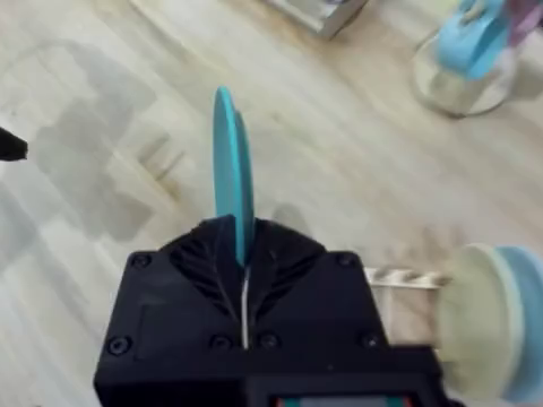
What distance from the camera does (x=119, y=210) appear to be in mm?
455

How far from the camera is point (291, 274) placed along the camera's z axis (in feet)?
0.536

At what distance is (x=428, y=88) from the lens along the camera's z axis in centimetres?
45.1

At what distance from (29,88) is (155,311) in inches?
19.82

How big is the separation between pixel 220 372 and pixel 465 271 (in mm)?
284

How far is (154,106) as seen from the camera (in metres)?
0.491

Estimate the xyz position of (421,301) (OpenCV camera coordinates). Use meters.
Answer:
(0.138, 0.091, 0.398)

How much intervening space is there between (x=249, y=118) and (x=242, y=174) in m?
0.312

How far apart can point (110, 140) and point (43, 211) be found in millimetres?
113

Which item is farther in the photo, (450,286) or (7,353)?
(7,353)

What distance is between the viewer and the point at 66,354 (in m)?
0.413

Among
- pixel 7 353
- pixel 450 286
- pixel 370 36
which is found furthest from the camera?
pixel 370 36

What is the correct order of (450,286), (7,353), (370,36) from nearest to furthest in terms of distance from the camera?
1. (450,286)
2. (7,353)
3. (370,36)

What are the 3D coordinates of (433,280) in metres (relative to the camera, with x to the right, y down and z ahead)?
(0.144, 0.069, 0.384)

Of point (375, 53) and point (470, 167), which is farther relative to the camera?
point (375, 53)

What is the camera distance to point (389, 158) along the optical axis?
0.442 metres

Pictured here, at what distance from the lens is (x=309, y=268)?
164mm

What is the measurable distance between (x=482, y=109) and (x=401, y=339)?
24.6 centimetres

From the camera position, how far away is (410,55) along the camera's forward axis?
1.553 ft

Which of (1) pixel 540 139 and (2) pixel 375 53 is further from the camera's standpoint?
(2) pixel 375 53

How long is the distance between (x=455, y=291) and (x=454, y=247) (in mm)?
65

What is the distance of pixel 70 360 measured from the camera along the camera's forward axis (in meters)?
0.411

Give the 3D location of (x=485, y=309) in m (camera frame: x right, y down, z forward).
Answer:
(0.153, 0.076, 0.310)
